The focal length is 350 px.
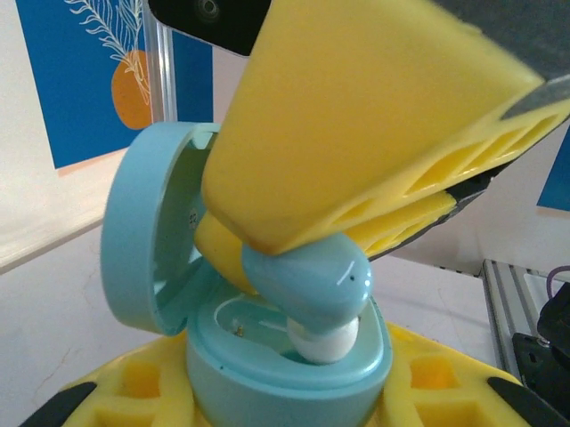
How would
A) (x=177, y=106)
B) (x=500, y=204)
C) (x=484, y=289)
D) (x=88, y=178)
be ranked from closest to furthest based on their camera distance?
1. (x=484, y=289)
2. (x=500, y=204)
3. (x=88, y=178)
4. (x=177, y=106)

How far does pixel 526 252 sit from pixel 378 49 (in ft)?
2.470

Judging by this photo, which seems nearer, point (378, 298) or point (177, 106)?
point (378, 298)

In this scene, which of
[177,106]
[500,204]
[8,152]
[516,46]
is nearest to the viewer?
[516,46]

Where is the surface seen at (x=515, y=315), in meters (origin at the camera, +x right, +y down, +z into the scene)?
(0.351, 0.157, 0.530)

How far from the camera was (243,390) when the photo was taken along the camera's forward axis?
5.0cm

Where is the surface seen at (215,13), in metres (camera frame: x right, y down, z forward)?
(-0.024, -0.068, 0.119)

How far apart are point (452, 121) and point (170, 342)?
0.212 feet

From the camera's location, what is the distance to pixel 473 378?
6.2cm

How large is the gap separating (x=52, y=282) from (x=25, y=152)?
8.34 inches

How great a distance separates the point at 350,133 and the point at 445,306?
574 millimetres

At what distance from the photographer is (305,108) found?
4.2 cm

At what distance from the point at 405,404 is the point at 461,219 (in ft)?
2.255

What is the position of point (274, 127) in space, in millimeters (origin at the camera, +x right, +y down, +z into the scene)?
(-1, -10, 43)

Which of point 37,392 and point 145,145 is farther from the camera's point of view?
point 37,392

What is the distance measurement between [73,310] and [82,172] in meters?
0.292

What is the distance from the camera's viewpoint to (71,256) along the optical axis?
0.590m

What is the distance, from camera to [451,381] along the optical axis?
64 millimetres

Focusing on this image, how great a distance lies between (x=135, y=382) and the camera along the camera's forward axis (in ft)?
0.219

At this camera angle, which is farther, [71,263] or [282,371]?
[71,263]

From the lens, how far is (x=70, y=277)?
0.541 m

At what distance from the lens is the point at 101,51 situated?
637 mm

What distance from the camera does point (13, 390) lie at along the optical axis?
36.6 centimetres
